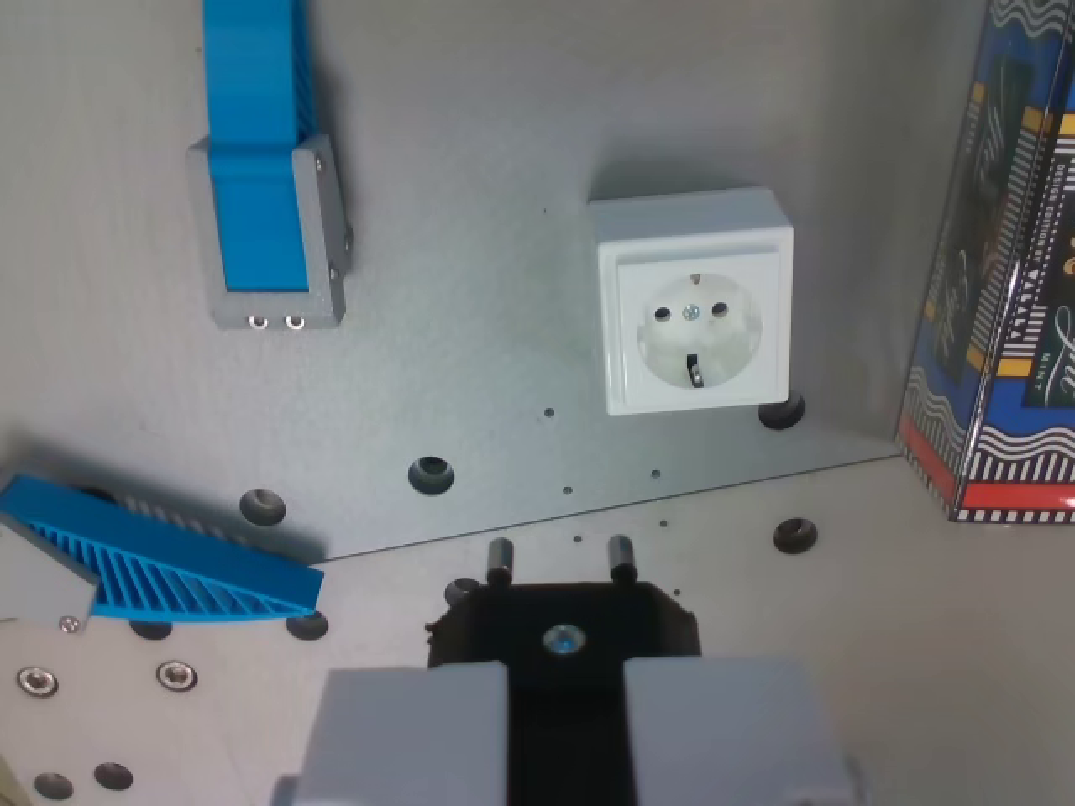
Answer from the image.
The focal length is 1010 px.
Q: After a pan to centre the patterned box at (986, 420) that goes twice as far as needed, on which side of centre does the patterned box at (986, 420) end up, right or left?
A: left
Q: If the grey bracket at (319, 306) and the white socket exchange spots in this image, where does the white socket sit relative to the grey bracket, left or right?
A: left
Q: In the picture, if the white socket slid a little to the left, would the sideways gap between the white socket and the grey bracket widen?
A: no
